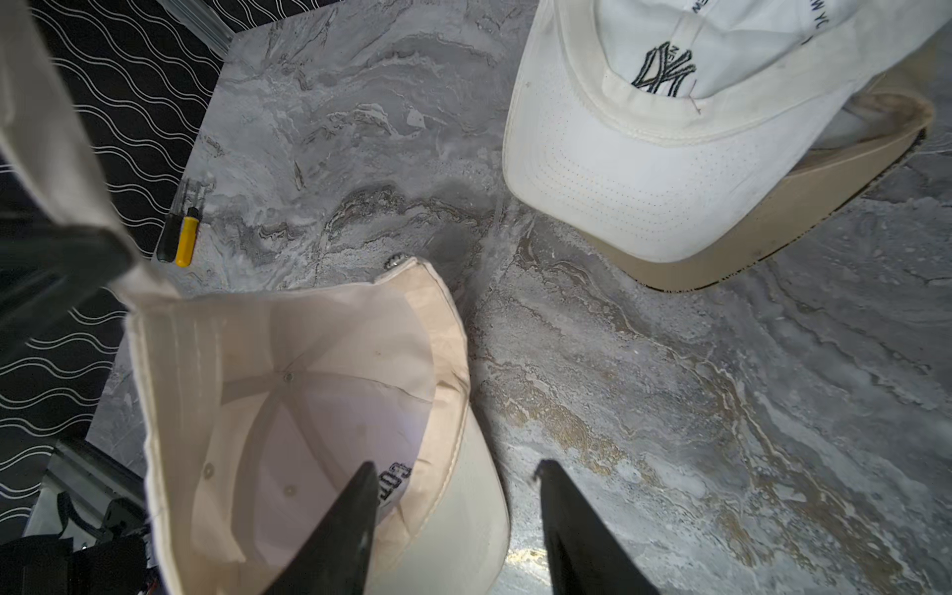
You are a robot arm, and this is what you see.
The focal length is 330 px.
How far forward, along the gripper's axis, is the white New York cap near [676, 100] from the tips of the jaws?
=> 0.190 metres forward.
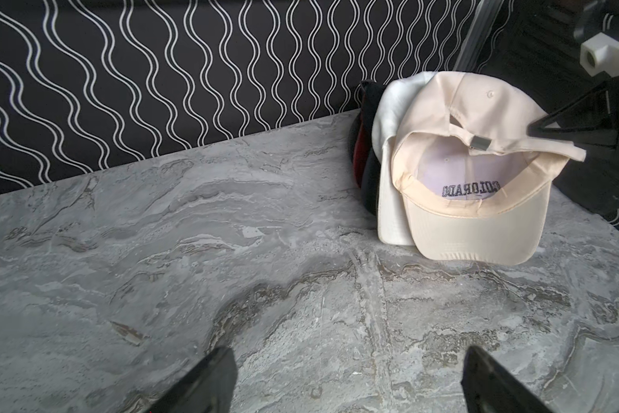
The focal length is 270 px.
How far forward, along the gripper's axis, is the white cap near [398, 95] from the tips of the jaws?
=> 0.347 metres forward.
